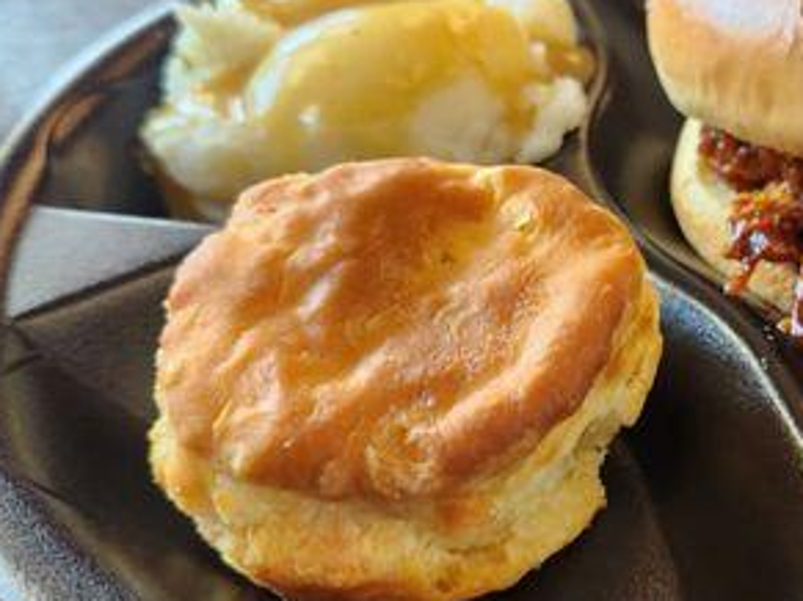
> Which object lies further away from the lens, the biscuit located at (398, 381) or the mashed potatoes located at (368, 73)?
the mashed potatoes
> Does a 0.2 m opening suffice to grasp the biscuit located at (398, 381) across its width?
yes
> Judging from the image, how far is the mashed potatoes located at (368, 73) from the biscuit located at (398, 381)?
about 0.095 m
